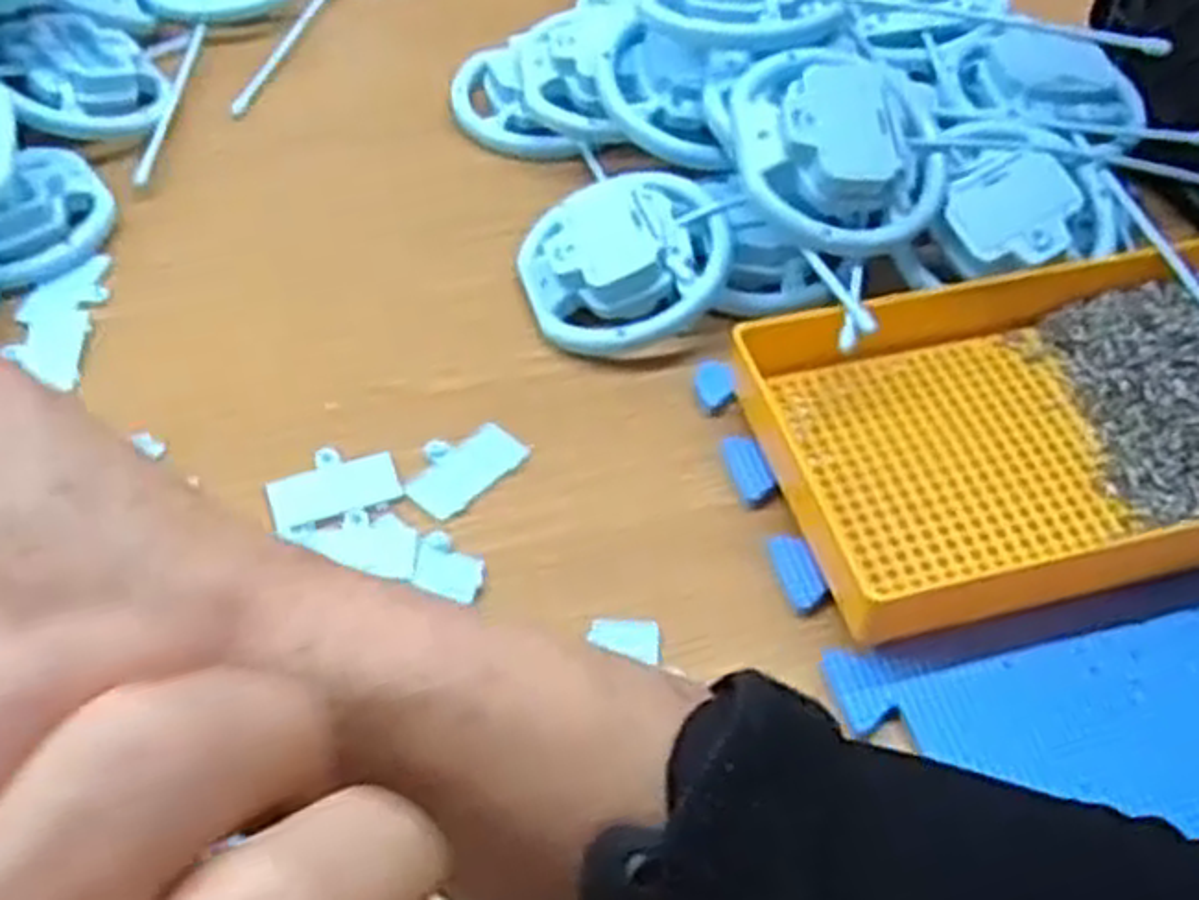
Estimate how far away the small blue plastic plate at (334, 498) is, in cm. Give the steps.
Edge pixels: (268, 508), (396, 470)
True size ≈ 5.6 cm
Size in pixels = √((396 − 268)² + (508 − 470)²) = 134 px
Focal length ≈ 1260 px
Distance from the camera = focal length × true size / size in pixels = 1260 × 5.6 / 134 = 52.7 cm
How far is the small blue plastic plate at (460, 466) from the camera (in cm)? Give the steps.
Edge pixels: (414, 504), (506, 430)
True size ≈ 5.0 cm
Size in pixels = √((506 − 414)² + (504 − 430)²) = 118 px
Distance from the camera = focal length × true size / size in pixels = 1260 × 5.0 / 118 = 53.4 cm
